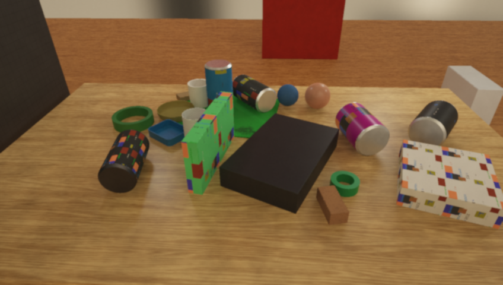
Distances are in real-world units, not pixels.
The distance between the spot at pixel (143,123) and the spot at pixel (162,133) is 5.5 centimeters.
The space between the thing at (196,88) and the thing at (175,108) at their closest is 0.7 centimeters.
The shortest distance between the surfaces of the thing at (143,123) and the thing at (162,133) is 2.9 centimeters.
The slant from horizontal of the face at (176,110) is 0°.
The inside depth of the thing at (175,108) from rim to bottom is 1.4 centimeters.
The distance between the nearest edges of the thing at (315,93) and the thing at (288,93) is 1.5 centimeters.
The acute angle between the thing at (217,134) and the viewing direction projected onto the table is 14°.
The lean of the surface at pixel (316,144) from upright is 90°.
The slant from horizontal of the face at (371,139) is 90°.
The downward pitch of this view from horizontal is 33°.
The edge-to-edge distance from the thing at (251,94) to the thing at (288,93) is 1.0 centimeters.
